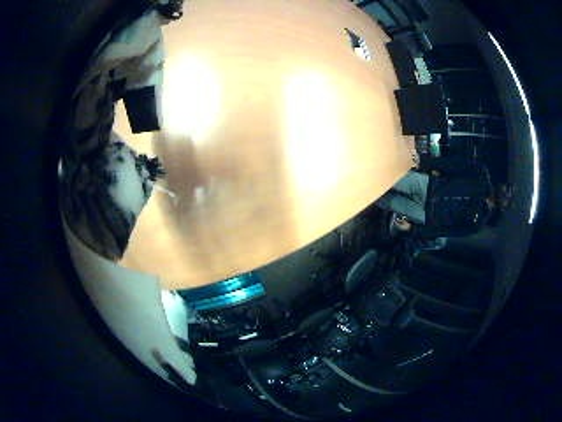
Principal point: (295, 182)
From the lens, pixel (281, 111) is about 25 centimetres away.
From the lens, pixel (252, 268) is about 25 centimetres away.
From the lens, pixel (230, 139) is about 21 centimetres away.
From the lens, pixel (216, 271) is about 21 centimetres away.
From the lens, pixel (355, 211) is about 43 centimetres away.
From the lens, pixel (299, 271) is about 135 centimetres away.
